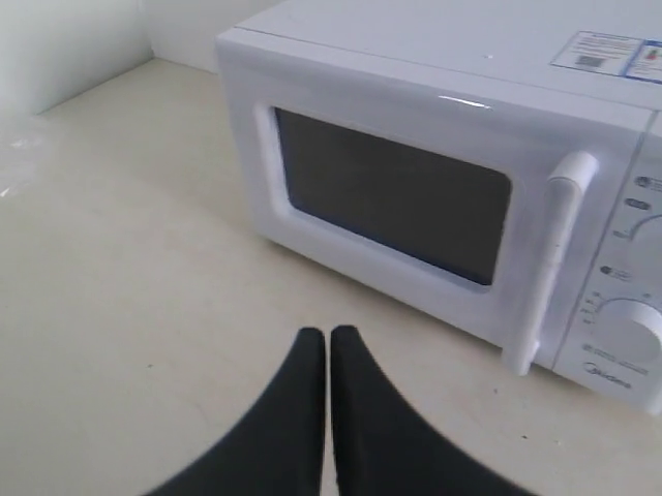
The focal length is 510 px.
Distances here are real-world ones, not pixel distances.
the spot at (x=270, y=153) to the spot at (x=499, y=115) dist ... 24.6 centimeters
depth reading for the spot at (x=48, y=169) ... 79.8 centimeters
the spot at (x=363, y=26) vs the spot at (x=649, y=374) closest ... the spot at (x=649, y=374)
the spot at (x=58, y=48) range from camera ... 96.0 centimeters
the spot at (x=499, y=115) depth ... 33.0 centimeters
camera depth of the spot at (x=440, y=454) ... 6.9 centimeters
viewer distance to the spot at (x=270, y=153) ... 51.0 centimeters
